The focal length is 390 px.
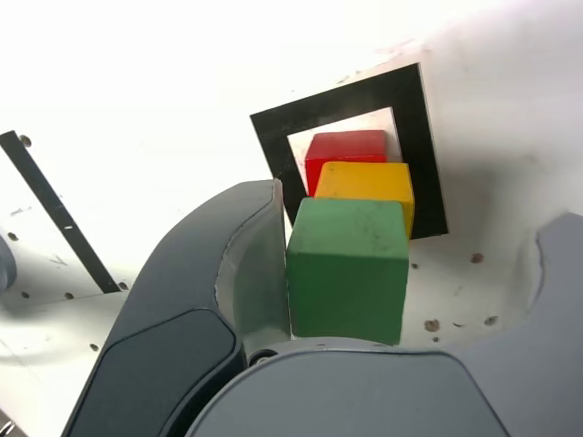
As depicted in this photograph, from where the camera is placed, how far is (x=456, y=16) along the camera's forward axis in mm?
190

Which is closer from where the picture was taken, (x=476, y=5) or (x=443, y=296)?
(x=476, y=5)

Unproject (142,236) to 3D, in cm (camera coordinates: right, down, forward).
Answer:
(-11.5, 1.4, 29.7)

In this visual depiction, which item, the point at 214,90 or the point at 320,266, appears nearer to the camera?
the point at 320,266

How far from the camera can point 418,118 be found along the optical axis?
0.217 meters

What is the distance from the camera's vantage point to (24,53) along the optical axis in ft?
0.783

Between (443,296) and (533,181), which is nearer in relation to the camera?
(533,181)

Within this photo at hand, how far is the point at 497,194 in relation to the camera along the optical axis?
0.757 ft

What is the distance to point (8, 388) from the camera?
0.459m

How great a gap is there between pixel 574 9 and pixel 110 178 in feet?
0.928

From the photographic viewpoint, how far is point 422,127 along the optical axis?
0.720ft

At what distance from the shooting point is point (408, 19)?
0.194 m

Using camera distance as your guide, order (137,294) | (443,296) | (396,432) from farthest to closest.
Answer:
(443,296) > (137,294) > (396,432)

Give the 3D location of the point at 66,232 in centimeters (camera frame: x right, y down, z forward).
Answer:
(-18.4, 1.1, 31.0)

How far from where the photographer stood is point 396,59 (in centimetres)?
20.4

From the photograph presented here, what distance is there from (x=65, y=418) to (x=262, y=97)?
480mm

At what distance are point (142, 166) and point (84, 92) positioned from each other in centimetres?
5.8

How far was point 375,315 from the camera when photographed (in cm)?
12.2

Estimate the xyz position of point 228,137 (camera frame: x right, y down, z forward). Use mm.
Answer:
(-40, -51, 243)

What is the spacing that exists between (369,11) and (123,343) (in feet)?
0.628

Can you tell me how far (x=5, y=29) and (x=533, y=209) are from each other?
0.337 m

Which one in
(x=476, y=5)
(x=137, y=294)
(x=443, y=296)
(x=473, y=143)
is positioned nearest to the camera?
(x=137, y=294)

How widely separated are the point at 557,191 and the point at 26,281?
16.63 inches
